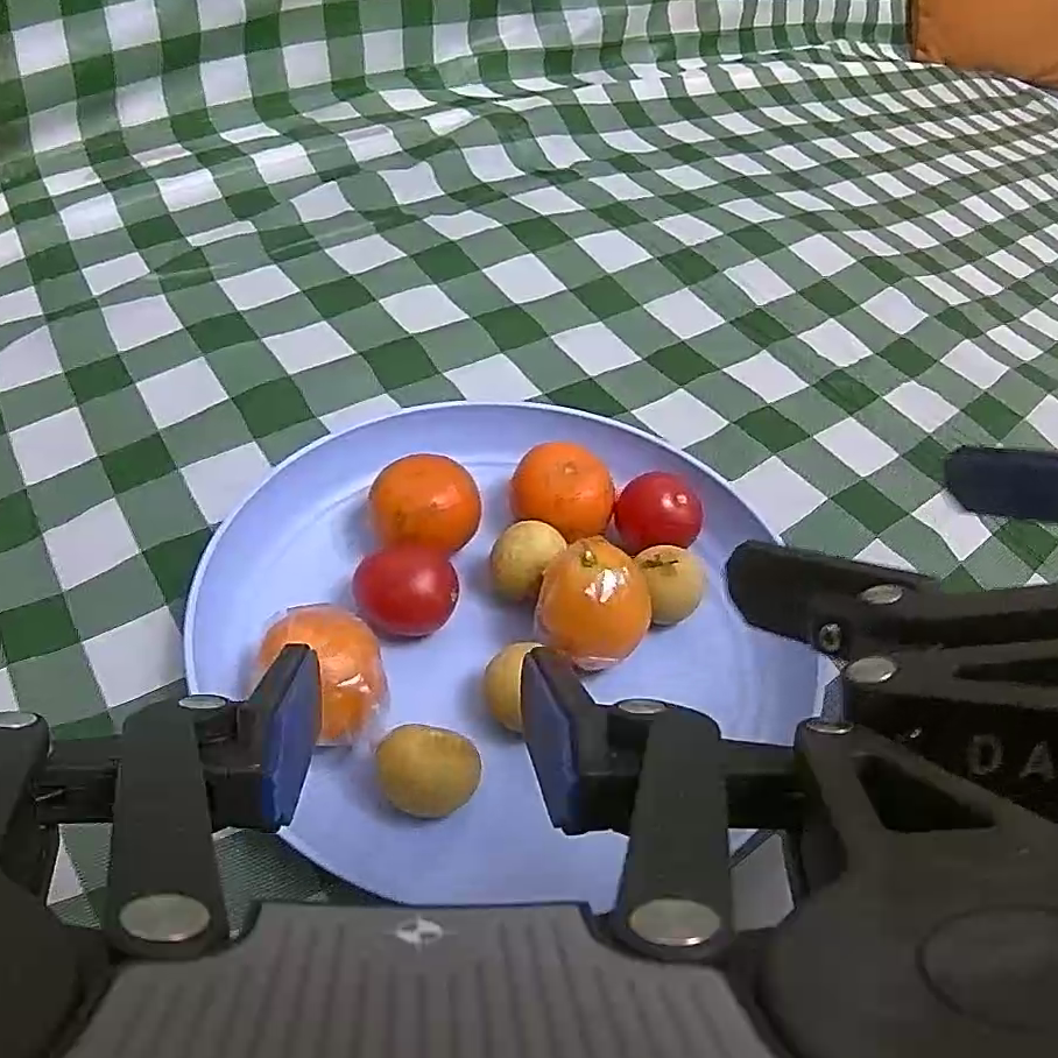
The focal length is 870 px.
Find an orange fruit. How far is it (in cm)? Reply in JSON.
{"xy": [562, 485], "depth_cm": 29.6}
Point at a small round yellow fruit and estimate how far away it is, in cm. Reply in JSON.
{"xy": [425, 764], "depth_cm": 21.8}
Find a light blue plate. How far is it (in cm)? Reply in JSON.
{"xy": [296, 538], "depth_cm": 29.9}
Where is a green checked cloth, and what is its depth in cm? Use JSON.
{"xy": [50, 101], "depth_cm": 49.1}
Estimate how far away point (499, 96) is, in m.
0.619
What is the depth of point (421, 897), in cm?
20.7
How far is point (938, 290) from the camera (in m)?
0.459
